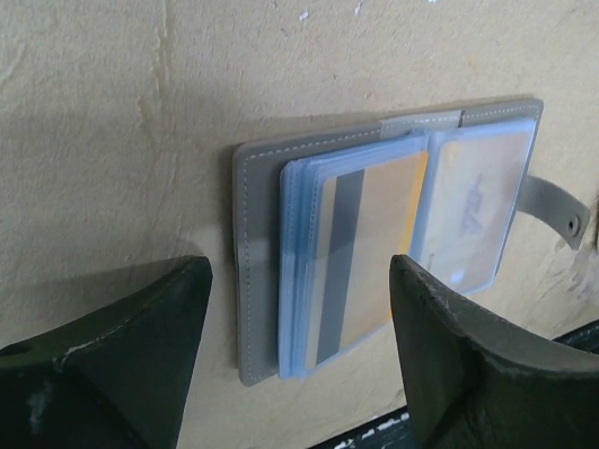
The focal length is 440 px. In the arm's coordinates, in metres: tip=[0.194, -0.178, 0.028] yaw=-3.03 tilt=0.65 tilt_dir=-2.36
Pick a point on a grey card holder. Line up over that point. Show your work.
Grey card holder: pixel (261, 161)
Where the gripper would land: (292, 258)
Error right in the image ~ -0.004 m
Error up in the image ~ 0.032 m
Image right, in the arm's axes = (cos(yaw), sin(yaw)) = (cos(-3.03), sin(-3.03)) = (-0.994, -0.111)
Image up, in the arm's axes = (-sin(yaw), cos(yaw)) = (0.111, -0.994)
Move = error right * image right + error up * image up = -0.004 * (-0.994, -0.111) + 0.032 * (0.111, -0.994) = (0.008, -0.031) m
New position = tip + move = (0.194, -0.178) + (0.008, -0.031) = (0.202, -0.209) m
Distance to move = sqrt(0.008**2 + (-0.031)**2) = 0.032 m
Lined up before moving (within 0.02 m)? 0.032 >= 0.02, so no
